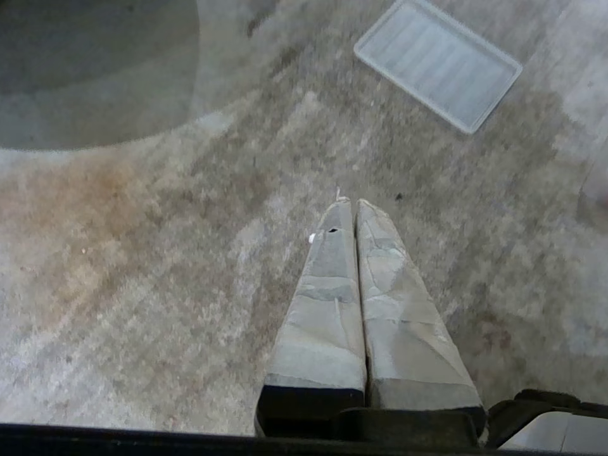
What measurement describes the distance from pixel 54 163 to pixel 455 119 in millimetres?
706

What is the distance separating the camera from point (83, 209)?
0.685 m

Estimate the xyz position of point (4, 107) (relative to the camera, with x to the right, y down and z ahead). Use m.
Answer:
(-0.529, -0.213, 0.733)

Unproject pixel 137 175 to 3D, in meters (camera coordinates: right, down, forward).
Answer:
(-0.282, -0.088, 0.702)

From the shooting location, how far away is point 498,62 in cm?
77.1

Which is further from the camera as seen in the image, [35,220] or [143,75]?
[143,75]

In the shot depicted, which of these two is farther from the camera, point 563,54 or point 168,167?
point 563,54

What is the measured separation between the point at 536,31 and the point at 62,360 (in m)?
1.027

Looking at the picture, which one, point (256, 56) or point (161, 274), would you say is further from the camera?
point (256, 56)

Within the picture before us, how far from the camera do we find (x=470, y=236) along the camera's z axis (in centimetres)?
68.3

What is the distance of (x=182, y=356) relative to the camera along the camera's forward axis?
626 mm

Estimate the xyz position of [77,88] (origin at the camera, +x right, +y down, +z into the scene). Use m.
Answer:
(-0.407, -0.251, 0.746)

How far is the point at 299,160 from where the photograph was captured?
2.345ft

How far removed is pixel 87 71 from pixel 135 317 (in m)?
0.460

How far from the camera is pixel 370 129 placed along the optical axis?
0.732 metres

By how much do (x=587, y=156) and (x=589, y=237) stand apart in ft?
0.500

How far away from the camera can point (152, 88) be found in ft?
2.455

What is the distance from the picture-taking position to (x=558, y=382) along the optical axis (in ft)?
2.048

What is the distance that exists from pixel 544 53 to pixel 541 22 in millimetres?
73

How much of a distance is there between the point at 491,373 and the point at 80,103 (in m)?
0.832

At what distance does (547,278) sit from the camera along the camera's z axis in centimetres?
66.6
